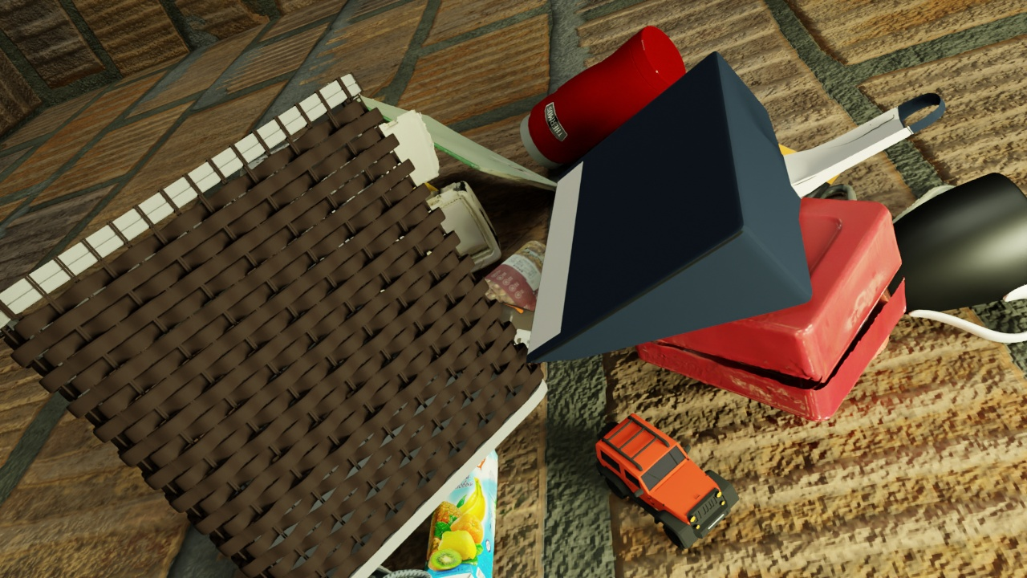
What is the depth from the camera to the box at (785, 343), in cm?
50.8
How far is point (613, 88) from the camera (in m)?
0.838
